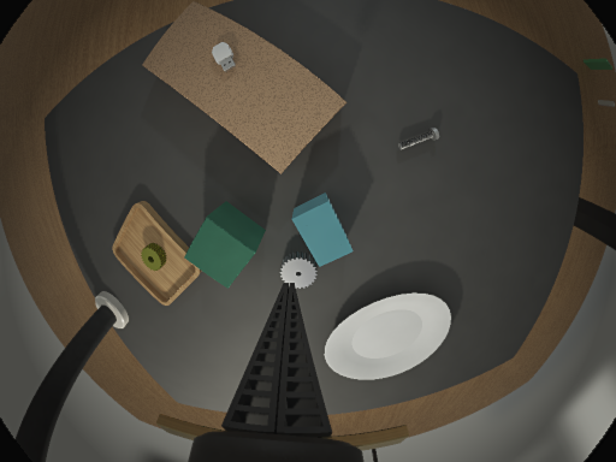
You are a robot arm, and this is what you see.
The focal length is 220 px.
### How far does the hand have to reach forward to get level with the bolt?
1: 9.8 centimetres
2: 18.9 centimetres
1: 9.8 centimetres

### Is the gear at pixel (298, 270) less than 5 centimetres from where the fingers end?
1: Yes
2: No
2: No

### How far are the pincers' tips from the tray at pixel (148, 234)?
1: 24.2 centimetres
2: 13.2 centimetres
1: 24.2 centimetres

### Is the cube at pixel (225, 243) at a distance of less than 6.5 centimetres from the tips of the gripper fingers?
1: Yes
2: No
2: No

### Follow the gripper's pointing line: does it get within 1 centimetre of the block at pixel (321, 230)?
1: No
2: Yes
1: No

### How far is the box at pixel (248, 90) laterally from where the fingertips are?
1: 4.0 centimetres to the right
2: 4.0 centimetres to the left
2: 4.0 centimetres to the left

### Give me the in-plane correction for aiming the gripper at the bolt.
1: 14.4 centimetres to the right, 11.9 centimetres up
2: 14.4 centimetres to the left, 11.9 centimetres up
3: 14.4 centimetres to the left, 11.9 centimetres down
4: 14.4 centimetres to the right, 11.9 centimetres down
1: 14.4 centimetres to the right, 11.9 centimetres up

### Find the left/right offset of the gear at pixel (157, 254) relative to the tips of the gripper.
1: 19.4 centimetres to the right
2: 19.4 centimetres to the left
2: 19.4 centimetres to the left

